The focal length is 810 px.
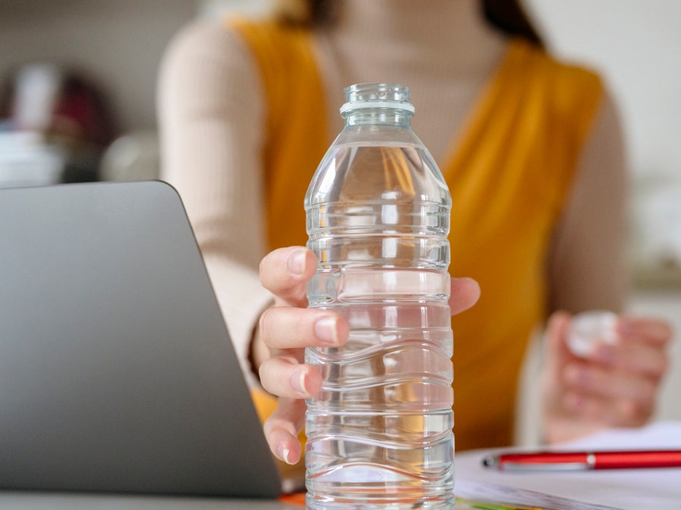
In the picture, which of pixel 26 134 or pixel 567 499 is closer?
pixel 567 499

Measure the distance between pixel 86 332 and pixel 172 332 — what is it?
0.05 meters

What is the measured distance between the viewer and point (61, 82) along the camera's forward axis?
8.25 feet

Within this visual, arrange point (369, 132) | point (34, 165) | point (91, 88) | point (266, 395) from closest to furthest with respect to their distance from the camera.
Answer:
point (369, 132)
point (266, 395)
point (34, 165)
point (91, 88)

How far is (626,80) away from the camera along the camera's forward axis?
2.39 m

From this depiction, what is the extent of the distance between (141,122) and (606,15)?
1.49 metres

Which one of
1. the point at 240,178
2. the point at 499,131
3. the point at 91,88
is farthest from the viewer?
the point at 91,88

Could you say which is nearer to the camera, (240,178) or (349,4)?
(240,178)

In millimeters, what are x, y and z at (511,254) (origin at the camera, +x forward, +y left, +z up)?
(1187, -249, 1)

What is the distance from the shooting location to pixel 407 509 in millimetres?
436

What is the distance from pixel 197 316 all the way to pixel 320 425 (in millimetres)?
114

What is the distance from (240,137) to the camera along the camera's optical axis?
3.49 feet

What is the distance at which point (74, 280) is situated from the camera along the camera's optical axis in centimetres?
44

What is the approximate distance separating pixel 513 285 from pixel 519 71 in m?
0.34

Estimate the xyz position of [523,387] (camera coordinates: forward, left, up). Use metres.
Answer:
(1.51, -0.34, -0.25)

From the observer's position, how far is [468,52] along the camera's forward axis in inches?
49.9

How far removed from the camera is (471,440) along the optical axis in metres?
1.14

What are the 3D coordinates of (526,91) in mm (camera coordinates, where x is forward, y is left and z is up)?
(1247, -285, 251)

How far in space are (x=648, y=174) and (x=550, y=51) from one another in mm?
1115

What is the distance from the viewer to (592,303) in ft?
4.13

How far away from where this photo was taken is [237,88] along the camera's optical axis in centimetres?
109

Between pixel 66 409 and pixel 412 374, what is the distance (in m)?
0.21

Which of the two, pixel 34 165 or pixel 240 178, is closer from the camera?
pixel 240 178
